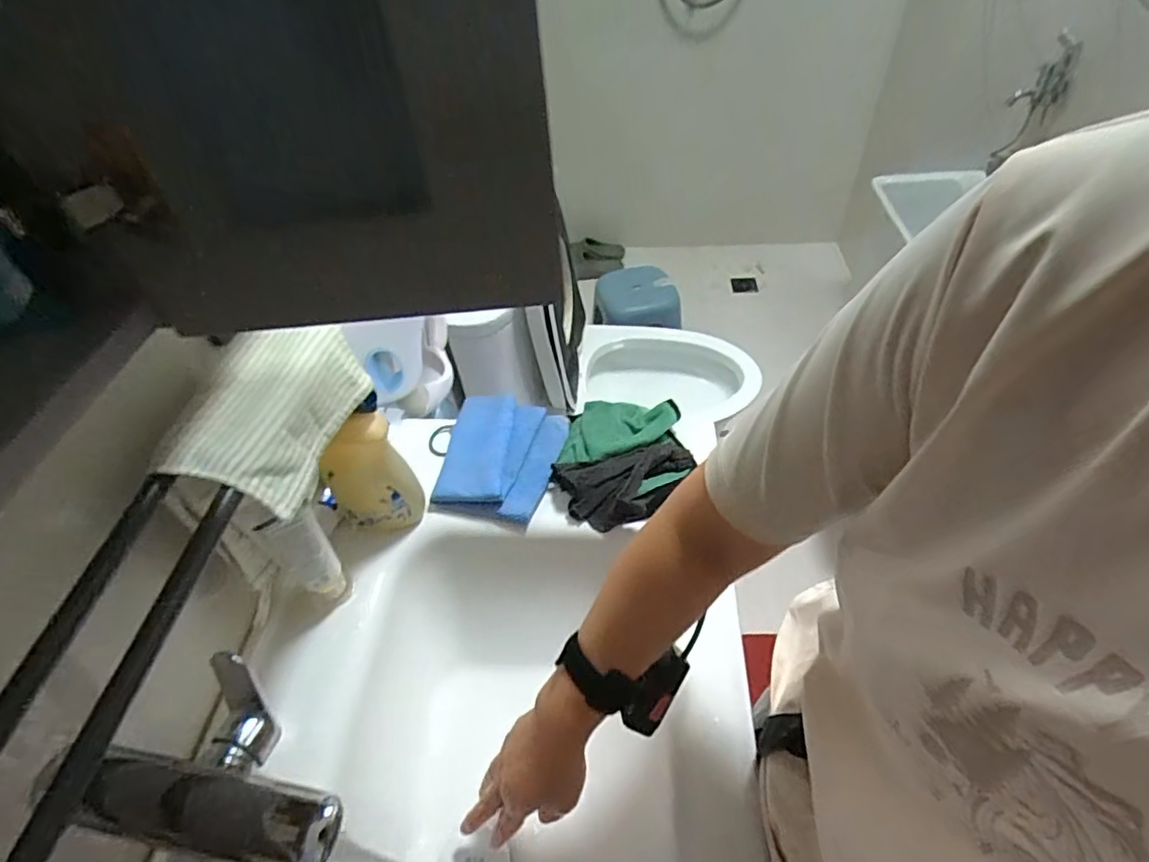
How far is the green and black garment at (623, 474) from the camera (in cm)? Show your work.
Edges: (552, 466), (696, 466)
Actual size: about 17.0 cm
Apparent size = 696 - 552 = 144 px
Focal length: about 580 px
Depth = focal length * actual size / apparent size = 580 * 17.0 / 144 = 68.5 cm
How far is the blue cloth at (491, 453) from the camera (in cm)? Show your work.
Edges: (512, 398), (473, 516)
Actual size: about 15.1 cm
Apparent size = sqrt((512 - 473)^2 + (516 - 398)^2) = 124 px
Depth = focal length * actual size / apparent size = 580 * 15.1 / 124 = 70.6 cm
